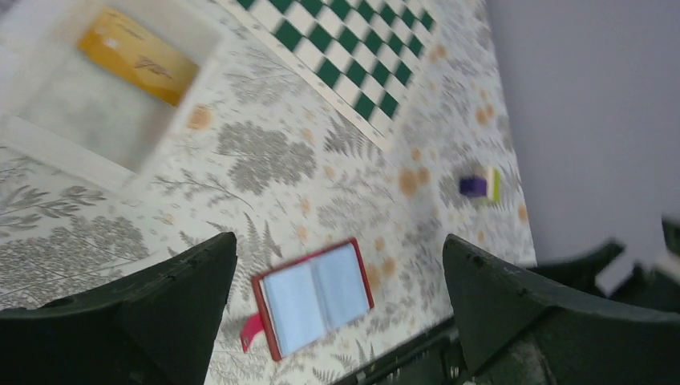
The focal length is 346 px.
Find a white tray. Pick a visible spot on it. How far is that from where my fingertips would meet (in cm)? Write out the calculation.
Where the fingertips would meet: at (336, 240), depth: about 14.9 cm
White tray: at (48, 149), depth: about 27.1 cm
Ahead = object depth - fingertip depth = 27.1 - 14.9 = 12.2 cm
Right of the fingertips: about -23.1 cm
Down from the fingertips: about -5.6 cm
Straight-line distance = sqrt(ahead^2 + right^2 + down^2) = sqrt(12.2^2 + (-23.1)^2 + (-5.6)^2) = 26.7 cm
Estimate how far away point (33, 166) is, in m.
0.293
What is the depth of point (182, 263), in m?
0.102
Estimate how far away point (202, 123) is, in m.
0.383
